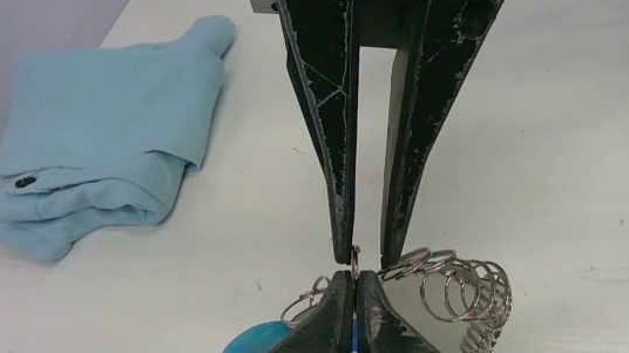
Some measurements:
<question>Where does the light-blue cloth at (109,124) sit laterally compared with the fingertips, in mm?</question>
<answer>Left 260 millimeters</answer>
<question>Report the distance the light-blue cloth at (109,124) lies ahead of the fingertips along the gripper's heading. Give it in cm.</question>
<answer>Approx. 30.3 centimeters</answer>
